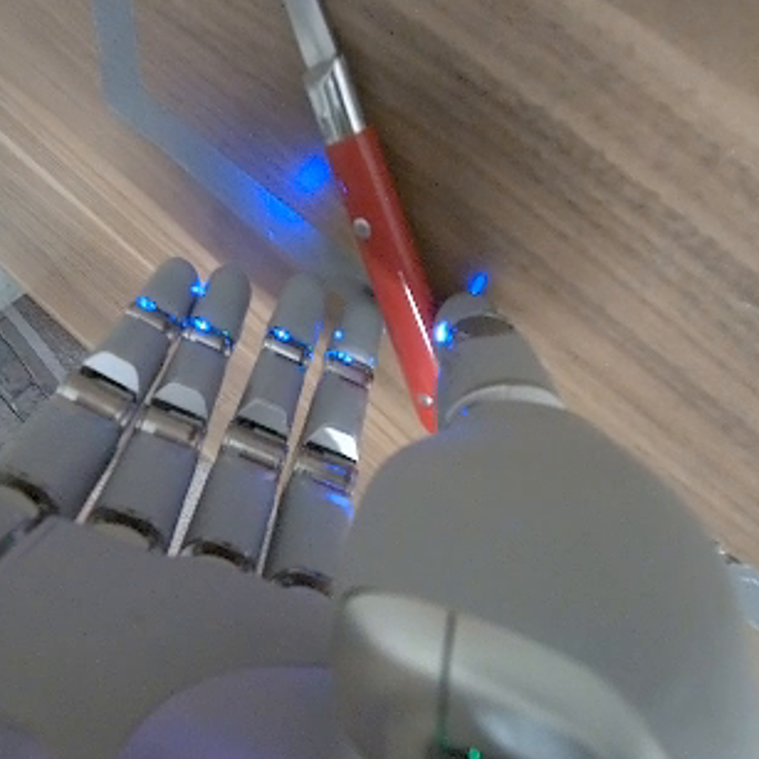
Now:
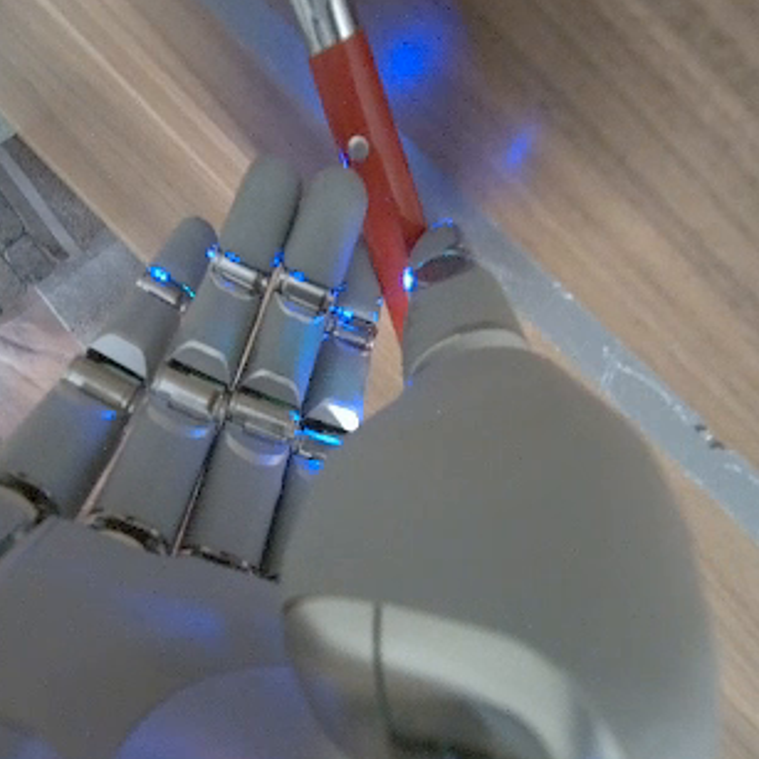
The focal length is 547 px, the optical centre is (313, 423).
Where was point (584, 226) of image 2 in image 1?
[573, 364]
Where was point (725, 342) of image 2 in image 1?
[723, 463]
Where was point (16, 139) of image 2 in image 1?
[25, 298]
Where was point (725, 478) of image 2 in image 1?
[746, 591]
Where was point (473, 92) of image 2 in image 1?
[458, 257]
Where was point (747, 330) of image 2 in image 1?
[742, 452]
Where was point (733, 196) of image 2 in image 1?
[706, 338]
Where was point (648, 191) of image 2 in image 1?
[628, 335]
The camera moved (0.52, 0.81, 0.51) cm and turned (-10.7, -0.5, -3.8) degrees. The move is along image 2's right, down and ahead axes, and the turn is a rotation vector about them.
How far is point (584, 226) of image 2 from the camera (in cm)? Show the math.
Same point in image 1: (573, 364)
Lens distortion: small, but non-square pixels can throw off triangulation
Depth ≈ 13.0 cm
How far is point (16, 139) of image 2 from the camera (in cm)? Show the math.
Same point in image 1: (25, 298)
Lens distortion: small, but non-square pixels can throw off triangulation
Depth ≈ 40.5 cm
